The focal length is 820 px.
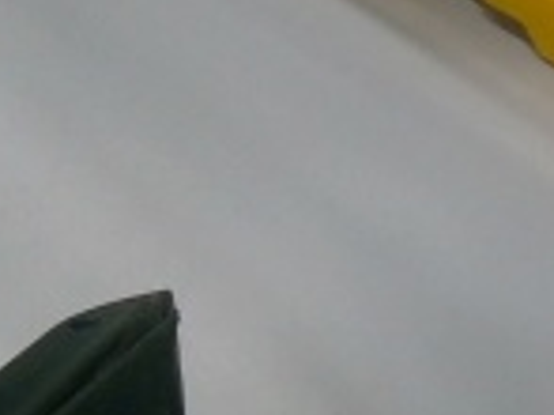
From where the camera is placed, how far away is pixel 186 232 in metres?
0.226

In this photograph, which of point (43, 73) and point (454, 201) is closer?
point (454, 201)

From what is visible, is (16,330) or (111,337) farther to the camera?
(16,330)

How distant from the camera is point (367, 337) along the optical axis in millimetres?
191

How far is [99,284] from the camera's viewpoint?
21.8cm

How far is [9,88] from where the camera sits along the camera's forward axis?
11.19 inches

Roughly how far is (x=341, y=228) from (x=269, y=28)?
96 mm

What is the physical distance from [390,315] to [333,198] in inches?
1.70

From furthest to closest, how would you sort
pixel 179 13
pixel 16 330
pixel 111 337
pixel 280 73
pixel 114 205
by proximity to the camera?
pixel 179 13 → pixel 280 73 → pixel 114 205 → pixel 16 330 → pixel 111 337

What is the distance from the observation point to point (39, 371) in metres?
0.076

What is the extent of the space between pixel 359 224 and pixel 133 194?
6.5 cm

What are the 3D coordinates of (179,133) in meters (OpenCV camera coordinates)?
(-0.027, -0.021, 0.255)

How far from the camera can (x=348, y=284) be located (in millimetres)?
203

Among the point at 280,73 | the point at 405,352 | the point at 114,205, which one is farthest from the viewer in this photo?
the point at 280,73

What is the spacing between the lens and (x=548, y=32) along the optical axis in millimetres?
242

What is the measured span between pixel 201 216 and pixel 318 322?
0.050 metres

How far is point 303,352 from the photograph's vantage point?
191 mm

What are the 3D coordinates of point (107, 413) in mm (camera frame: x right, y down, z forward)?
(-14, 18, 74)

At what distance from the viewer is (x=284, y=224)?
0.221 m

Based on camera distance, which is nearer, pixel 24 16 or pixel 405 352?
pixel 405 352

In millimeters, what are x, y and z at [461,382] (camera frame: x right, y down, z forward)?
(41, 39, 176)

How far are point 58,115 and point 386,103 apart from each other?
0.327 ft

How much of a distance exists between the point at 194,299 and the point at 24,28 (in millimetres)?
143
